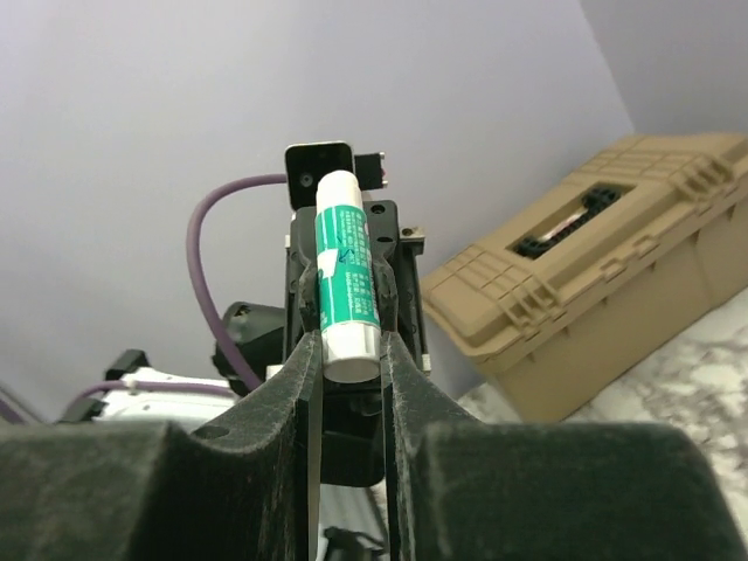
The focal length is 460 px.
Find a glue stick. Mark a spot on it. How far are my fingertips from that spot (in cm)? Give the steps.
Where the fingertips would meet: at (359, 344), depth: about 14.9 cm
Glue stick: at (348, 316), depth: about 14.2 cm
Forward = object depth - fingertip depth = 14.2 - 14.9 = -0.7 cm
Right of the fingertips: about -0.3 cm
Down from the fingertips: about -1.0 cm
Distance = sqrt(forward^2 + right^2 + down^2) = sqrt((-0.7)^2 + (-0.3)^2 + (-1.0)^2) = 1.3 cm
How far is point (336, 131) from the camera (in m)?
0.681
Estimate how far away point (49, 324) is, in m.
0.650
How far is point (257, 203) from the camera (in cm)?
67.9
